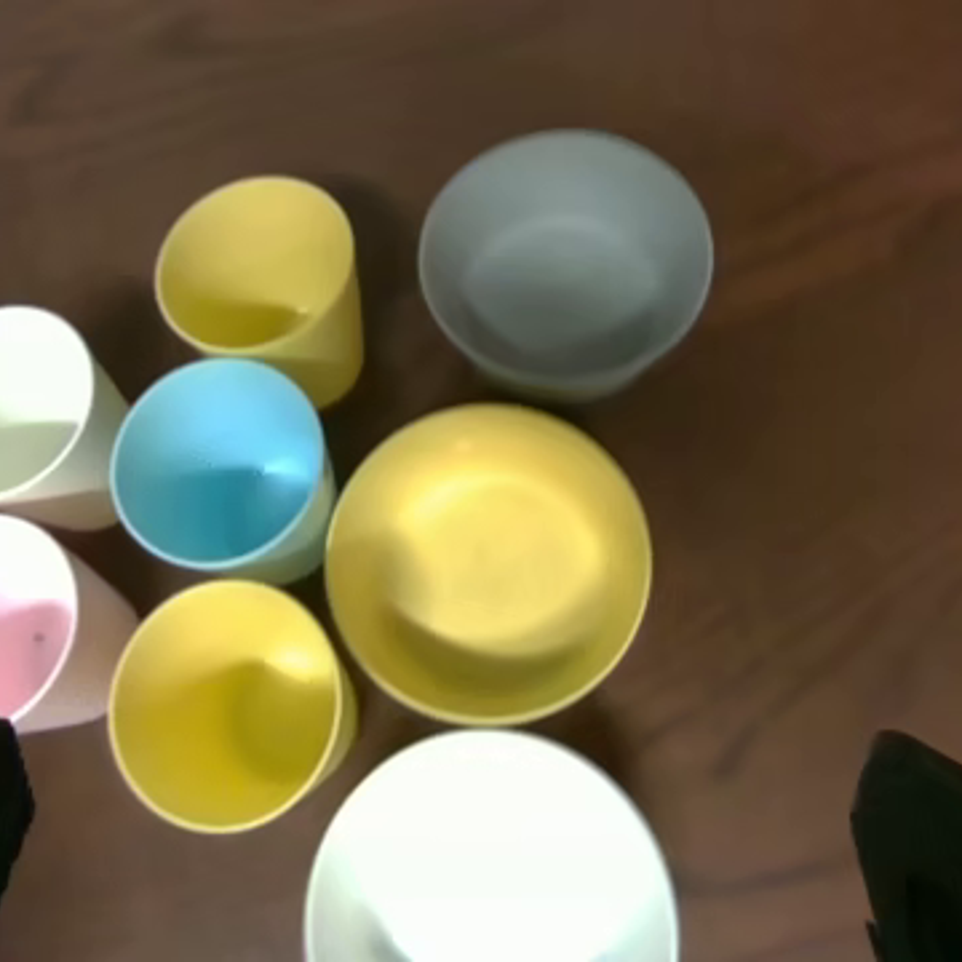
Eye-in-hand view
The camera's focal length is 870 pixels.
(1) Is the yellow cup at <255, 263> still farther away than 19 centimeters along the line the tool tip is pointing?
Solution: yes
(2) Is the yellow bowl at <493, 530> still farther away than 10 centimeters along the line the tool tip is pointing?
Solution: yes
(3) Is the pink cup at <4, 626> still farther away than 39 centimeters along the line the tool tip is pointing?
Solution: no
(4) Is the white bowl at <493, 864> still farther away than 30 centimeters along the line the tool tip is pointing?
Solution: no
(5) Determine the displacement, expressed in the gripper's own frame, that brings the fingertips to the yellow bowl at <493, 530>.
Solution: 2.6 centimeters to the right, 10.1 centimeters down, 25.2 centimeters forward
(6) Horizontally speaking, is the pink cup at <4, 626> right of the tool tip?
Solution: no
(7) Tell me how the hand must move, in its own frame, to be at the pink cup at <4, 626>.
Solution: 17.4 centimeters to the left, 12.9 centimeters down, 22.1 centimeters forward
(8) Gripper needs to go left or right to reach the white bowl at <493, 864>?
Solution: right
